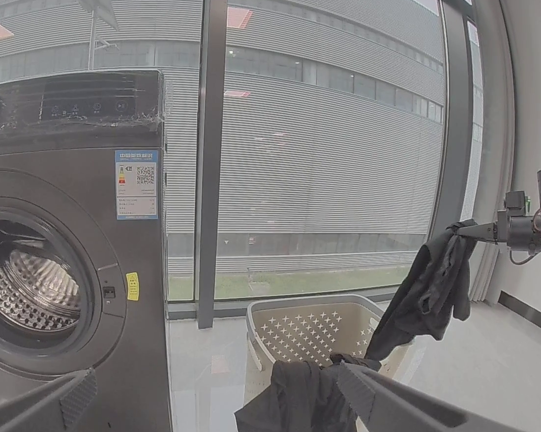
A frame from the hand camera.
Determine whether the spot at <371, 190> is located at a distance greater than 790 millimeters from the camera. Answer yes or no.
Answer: yes
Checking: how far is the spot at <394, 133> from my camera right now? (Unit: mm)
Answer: 1378 millimeters
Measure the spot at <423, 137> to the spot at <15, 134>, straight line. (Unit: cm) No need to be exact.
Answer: 182 centimeters
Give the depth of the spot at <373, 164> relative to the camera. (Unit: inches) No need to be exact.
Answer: 54 inches
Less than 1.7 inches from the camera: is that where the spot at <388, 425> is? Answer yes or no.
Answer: no
